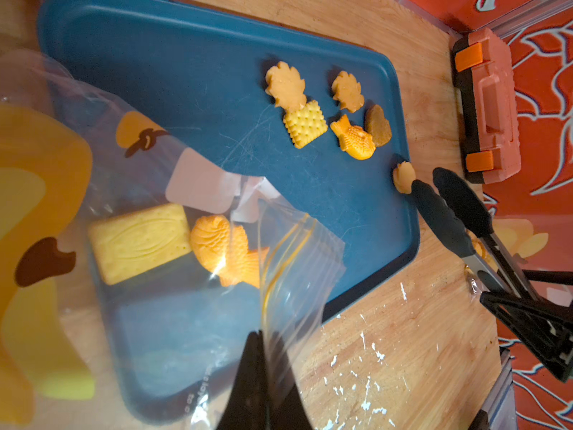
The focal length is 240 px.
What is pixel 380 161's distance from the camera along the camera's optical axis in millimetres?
331

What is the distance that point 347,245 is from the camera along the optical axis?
0.928 ft

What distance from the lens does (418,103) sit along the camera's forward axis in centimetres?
41.5

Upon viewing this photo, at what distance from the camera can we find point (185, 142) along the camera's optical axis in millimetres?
171

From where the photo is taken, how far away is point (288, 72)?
0.22 metres

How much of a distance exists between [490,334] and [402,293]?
15.25 inches

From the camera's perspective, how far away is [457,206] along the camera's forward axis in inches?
12.33

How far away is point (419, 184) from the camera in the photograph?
0.32 m

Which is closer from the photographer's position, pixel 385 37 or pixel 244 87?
pixel 244 87

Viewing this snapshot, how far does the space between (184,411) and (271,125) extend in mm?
223

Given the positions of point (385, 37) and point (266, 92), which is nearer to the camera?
point (266, 92)

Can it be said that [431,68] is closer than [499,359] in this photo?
Yes

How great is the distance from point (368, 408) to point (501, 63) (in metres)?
0.64

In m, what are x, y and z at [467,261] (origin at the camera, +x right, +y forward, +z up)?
(0.206, 0.296, -0.050)

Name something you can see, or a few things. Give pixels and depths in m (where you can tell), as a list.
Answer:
- resealable bag (180, 187)
- blue tray (180, 56): 0.172 m

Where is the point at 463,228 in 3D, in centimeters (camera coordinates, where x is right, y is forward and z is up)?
(19.3, 28.2, -1.3)

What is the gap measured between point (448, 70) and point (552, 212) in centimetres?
38.5

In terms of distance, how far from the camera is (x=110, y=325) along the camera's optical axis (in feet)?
0.47
